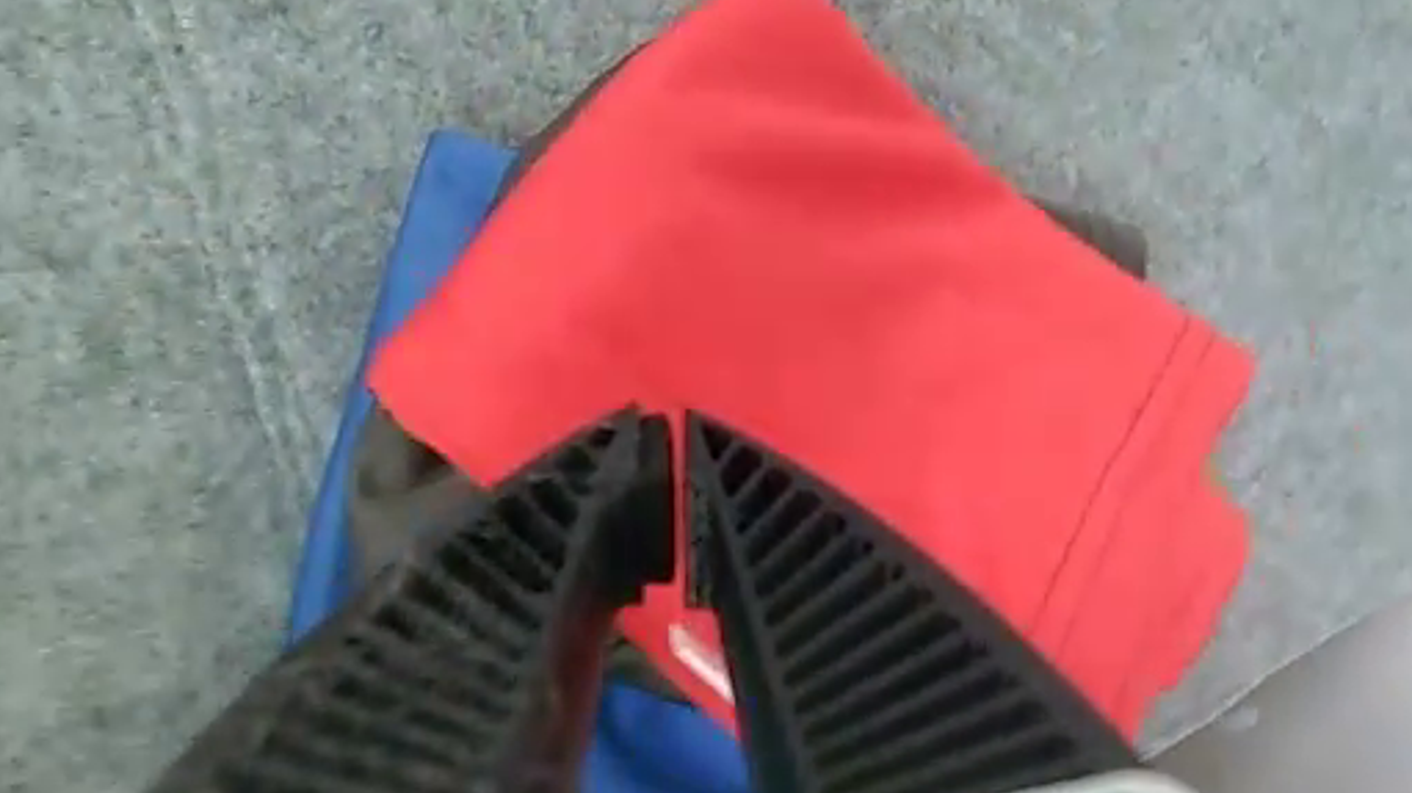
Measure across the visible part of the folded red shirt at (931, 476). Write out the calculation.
Physical span ≈ 18.4 cm
Edges: (541, 149), (1174, 680)
Span in the image = sqrt((1174 - 541)^2 + (680 - 149)^2) = 826 px
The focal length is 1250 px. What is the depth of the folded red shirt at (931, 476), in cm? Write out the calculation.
Depth = focal length * physical span / span in the image = 1250 * 18.4 / 826 = 27.8 cm
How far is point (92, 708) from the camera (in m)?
0.268
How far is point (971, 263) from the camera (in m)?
0.284
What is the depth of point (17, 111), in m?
0.279
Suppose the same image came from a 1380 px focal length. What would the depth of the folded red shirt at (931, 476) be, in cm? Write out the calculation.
Depth = focal length * physical span / span in the image = 1380 * 18.4 / 826 = 30.7 cm
